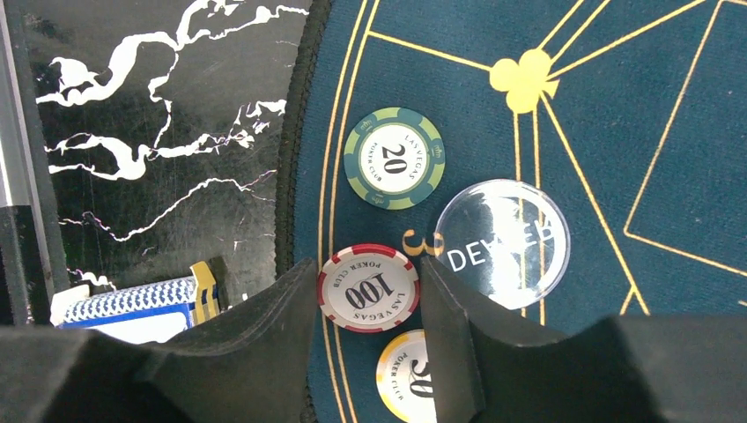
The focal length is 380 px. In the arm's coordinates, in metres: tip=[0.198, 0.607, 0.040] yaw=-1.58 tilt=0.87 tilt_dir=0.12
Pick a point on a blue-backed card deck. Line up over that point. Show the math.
Blue-backed card deck: pixel (132, 304)
Spot straight below the gripper: (369, 264)
Error right in the image: about -0.101 m
Error up in the image: about -0.019 m
Image right, in the arm's axes = (cos(yaw), sin(yaw)) = (cos(-1.58), sin(-1.58)) = (-0.009, -1.000)
Image up, in the arm's axes = (-sin(yaw), cos(yaw)) = (1.000, -0.009)
Move = error right * image right + error up * image up = -0.101 * (-0.009, -1.000) + (-0.019) * (1.000, -0.009) = (-0.018, 0.101) m
New position = tip + move = (0.198, 0.607) + (-0.018, 0.101) = (0.180, 0.708) m
Distance to move = sqrt((-0.018)^2 + 0.101^2) = 0.103 m
Lined up before moving (within 0.02 m)? 0.103 >= 0.02, so no
